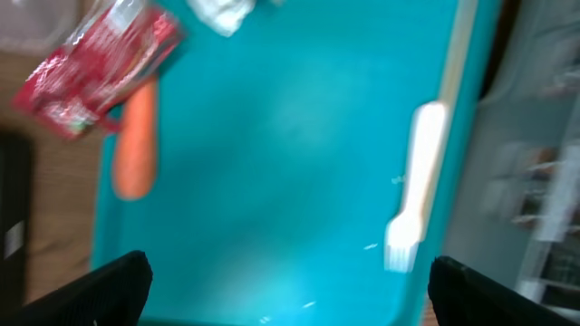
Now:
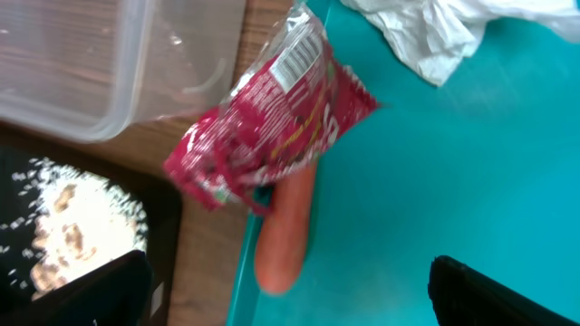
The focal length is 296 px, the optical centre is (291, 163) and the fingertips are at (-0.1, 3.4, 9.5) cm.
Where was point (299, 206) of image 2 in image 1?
[147, 120]
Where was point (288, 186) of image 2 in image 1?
[136, 103]
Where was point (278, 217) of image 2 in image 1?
[130, 130]
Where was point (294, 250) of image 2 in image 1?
[146, 155]
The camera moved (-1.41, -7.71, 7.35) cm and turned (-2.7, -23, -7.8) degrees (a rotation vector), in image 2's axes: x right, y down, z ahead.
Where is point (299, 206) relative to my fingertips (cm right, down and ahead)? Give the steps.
In image 1: (147, 120)
Lens distortion: small
Without the rotation = (147, 120) rotated by (2.7, 23, 7.8) degrees = (282, 101)
Shift in y = 101 - 206 = -105 px
Pixels from centre = 101 - 163 = -62 px
Depth = (focal length * move down - pixels from centre * move ahead) / shift = (296 * (-7.71) - (-62) * 7.35) / (-105) = (-2282.16 - (-455.7)) / (-105) = -1826.46 / (-105) = 17.4 cm
Right of the camera = (x - centre x) * depth / focal length = (299 - 291) * 17.4 / 296 = 0.5 cm
Down from the camera = (y - centre y) * depth / focal length = (206 - 163) * 17.4 / 296 = 2.5 cm
Offset = (right, down, depth) - fingertips = (0.5, 2.5, 17.4) - (-0.1, 3.4, 9.5) = (0.6, -0.9, 7.9) cm
If I closed now, would that point be between the fingertips? no
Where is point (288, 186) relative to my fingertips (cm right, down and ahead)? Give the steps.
In image 1: (136, 103)
Lens distortion: small
Without the rotation = (136, 103) rotated by (2.7, 23, 7.8) degrees = (275, 85)
Shift in y = 85 - 186 = -101 px
Pixels from centre = 85 - 163 = -78 px
Depth = (focal length * move down - pixels from centre * move ahead) / shift = (296 * (-7.71) - (-78) * 7.35) / (-101) = (-2282.16 - (-573.3)) / (-101) = -1708.86 / (-101) = 16.9 cm
Right of the camera = (x - centre x) * depth / focal length = (288 - 291) * 16.9 / 296 = -0.2 cm
Down from the camera = (y - centre y) * depth / focal length = (186 - 163) * 16.9 / 296 = 1.3 cm
Offset = (right, down, depth) - fingertips = (-0.2, 1.3, 16.9) - (-0.1, 3.4, 9.5) = (-0.1, -2.1, 7.4) cm
If I closed now, would that point be between the fingertips? no
